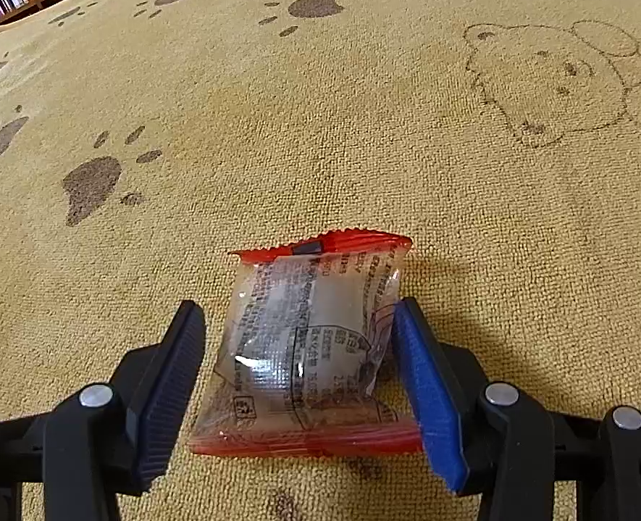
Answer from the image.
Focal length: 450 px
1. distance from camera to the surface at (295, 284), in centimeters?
11.4cm
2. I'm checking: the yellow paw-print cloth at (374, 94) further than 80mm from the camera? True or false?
true
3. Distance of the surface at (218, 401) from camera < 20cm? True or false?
true
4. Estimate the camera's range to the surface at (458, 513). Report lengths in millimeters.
98mm
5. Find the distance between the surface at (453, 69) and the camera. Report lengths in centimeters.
18.9cm
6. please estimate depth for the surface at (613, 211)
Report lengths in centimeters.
13.2cm
